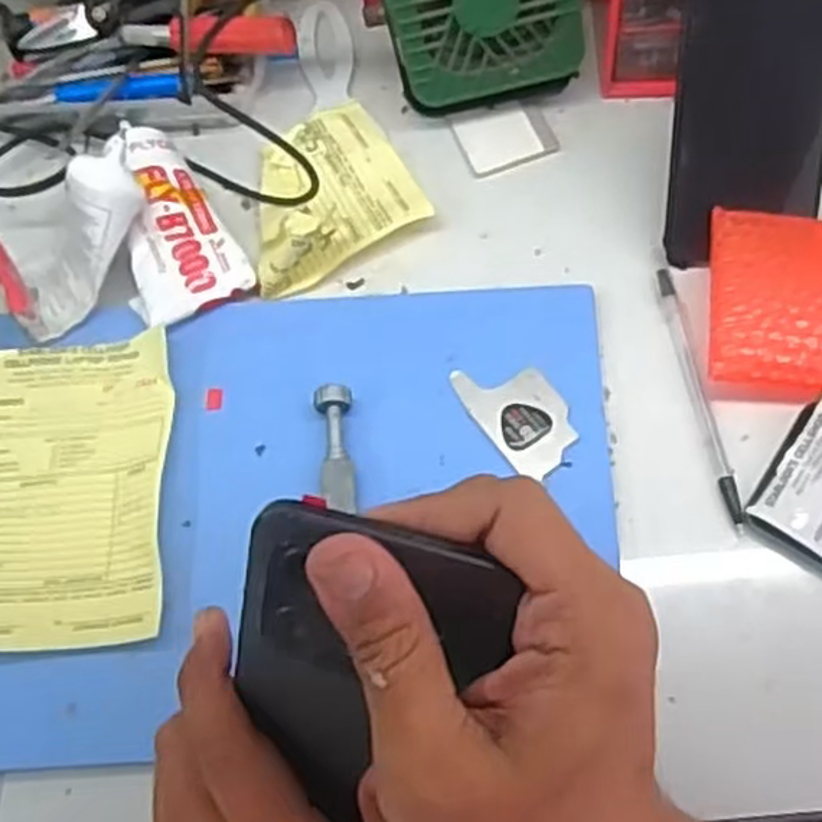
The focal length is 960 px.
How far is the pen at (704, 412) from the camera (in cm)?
47.5
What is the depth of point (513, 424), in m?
0.466
